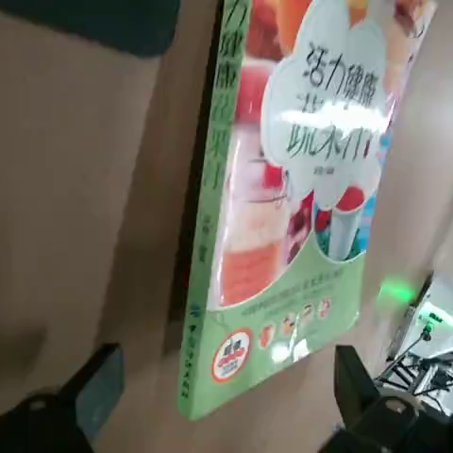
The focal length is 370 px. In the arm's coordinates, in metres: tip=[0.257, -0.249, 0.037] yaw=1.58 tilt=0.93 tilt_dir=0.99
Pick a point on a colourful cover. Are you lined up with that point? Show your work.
Colourful cover: pixel (310, 77)
Where the gripper would land, going straight down: (205, 330)
Offset right in the image ~ 0.085 m
Offset up in the image ~ 0.094 m
Image right, in the arm's axes = (cos(yaw), sin(yaw)) = (cos(1.58), sin(1.58)) = (-0.009, 1.000)
Image up, in the arm's axes = (-sin(yaw), cos(yaw)) = (-1.000, -0.009)
Move = offset right * image right + offset up * image up = 0.085 * (-0.009, 1.000) + 0.094 * (-1.000, -0.009) = (-0.095, 0.084) m
New position = tip + move = (0.257, -0.249) + (-0.095, 0.084) = (0.162, -0.165) m
Length of the move = sqrt((-0.095)**2 + 0.084**2) = 0.127 m
Lined up (within 0.02 m)? 0.127 >= 0.02, so no
